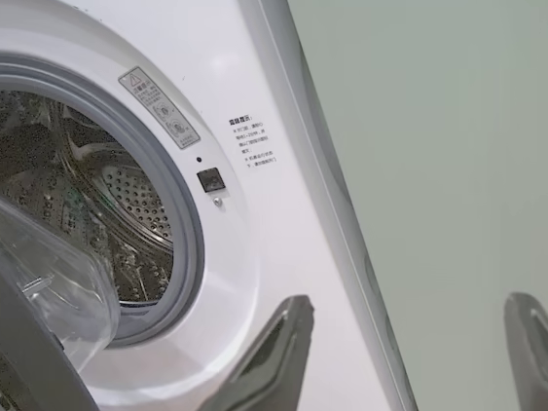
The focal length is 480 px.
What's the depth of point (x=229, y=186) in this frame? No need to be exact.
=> ~21in
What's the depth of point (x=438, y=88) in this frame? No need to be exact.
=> ~17in
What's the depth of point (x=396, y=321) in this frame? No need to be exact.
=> ~21in
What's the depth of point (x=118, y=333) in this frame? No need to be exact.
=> ~26in
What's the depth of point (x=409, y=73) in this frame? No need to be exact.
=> ~17in
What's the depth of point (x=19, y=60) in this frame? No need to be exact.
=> ~22in
